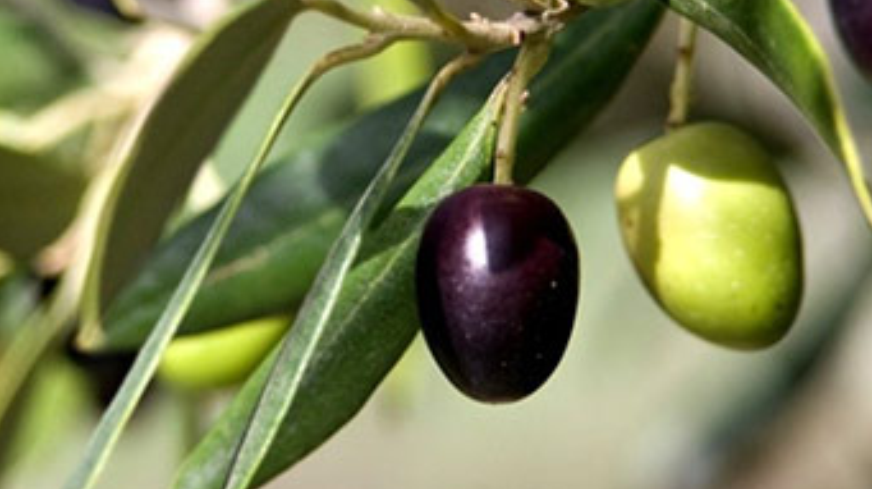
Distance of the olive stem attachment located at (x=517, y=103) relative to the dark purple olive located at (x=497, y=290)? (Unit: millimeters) Straight line: 23 mm.
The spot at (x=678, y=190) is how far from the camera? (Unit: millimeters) It's 251 mm away.
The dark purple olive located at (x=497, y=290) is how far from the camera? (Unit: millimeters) It's 226 mm away.
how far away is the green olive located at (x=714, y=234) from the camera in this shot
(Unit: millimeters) I'd estimate 248 mm.
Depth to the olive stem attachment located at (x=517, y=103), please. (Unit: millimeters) Approximately 244 mm.
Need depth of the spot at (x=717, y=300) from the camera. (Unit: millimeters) Around 249 mm.
